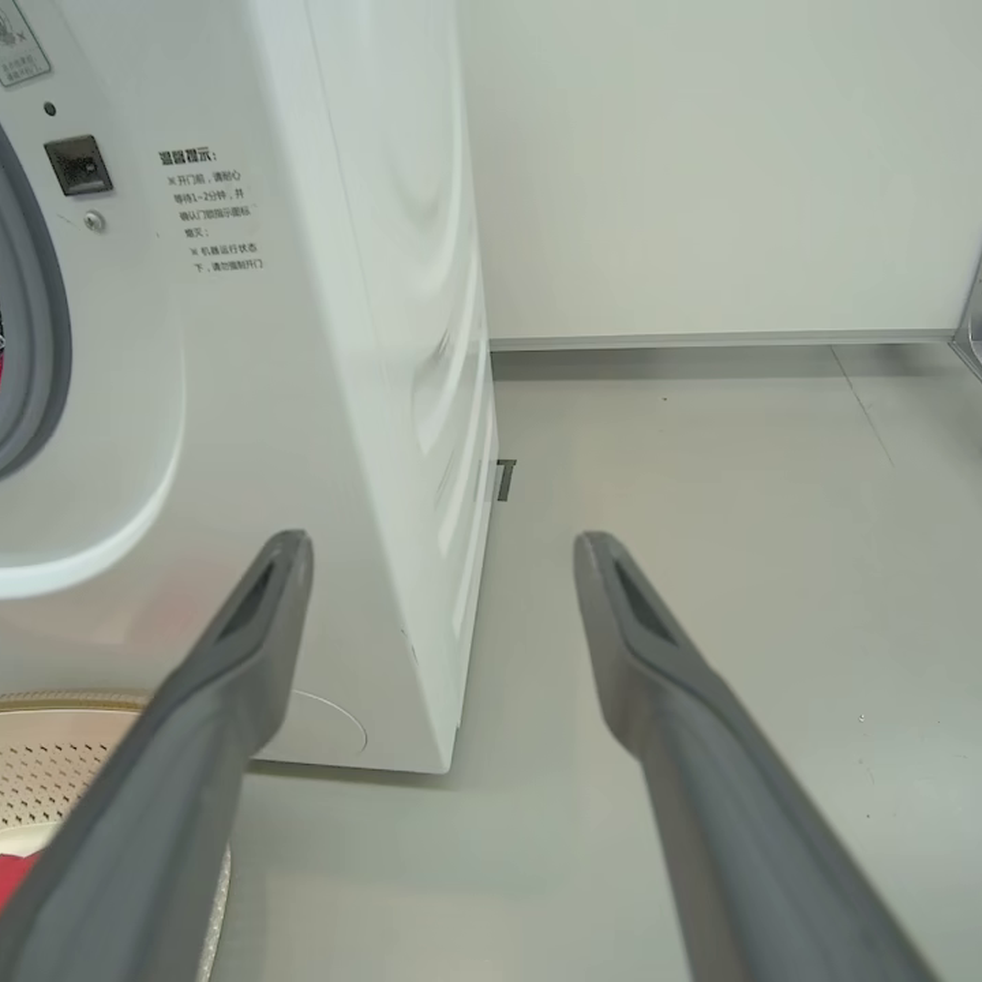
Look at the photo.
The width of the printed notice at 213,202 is 3 cm.
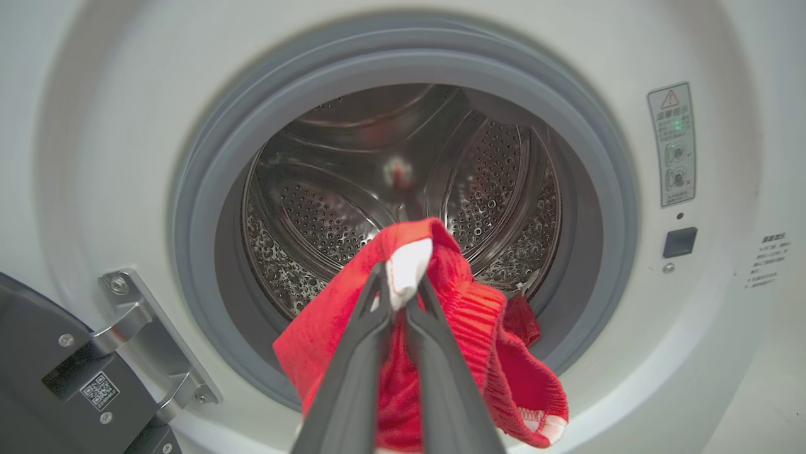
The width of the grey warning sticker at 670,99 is 2 cm.
